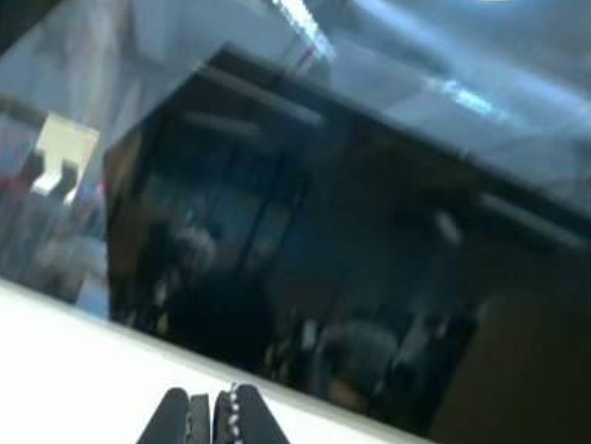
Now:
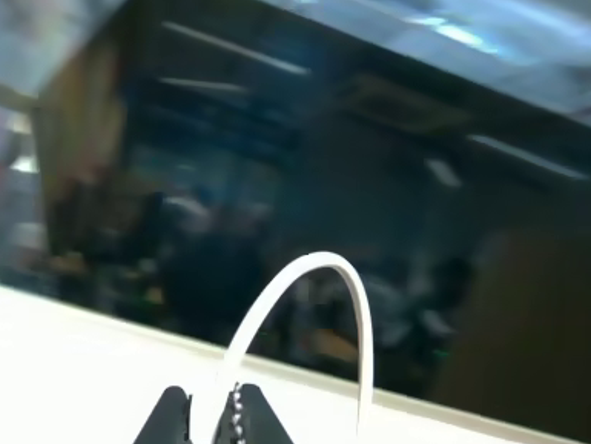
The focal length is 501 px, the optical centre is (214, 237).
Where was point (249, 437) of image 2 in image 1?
on the gripper
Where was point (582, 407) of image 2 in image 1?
out of view
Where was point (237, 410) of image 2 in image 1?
on the gripper
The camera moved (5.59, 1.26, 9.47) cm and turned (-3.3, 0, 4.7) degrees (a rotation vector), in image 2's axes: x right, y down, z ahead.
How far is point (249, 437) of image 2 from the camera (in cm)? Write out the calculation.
In image 1: it moves with the camera, so can't triangulate
Depth by eye ≈ 7.2 cm
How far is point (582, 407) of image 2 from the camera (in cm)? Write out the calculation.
In image 1: out of view, so can't triangulate
Depth by eye ≈ 70.6 cm
